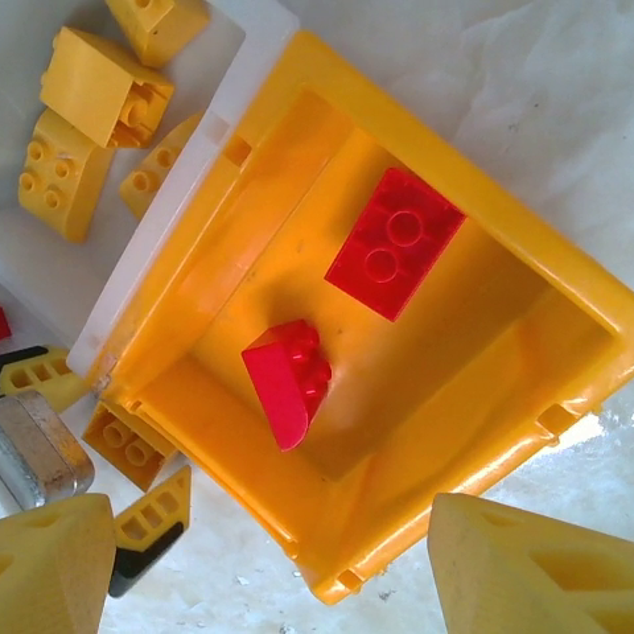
Suppose a fan blew on the yellow brick seen at [97, 86] from the side that faces the centre of the picture. Which way would it get pushed, right or left?
Answer:
left
Suppose another picture is butted against this photo's left edge. Is the yellow brick seen at [97, 86] nearer that shared border than the opposite edge?
Answer:
yes
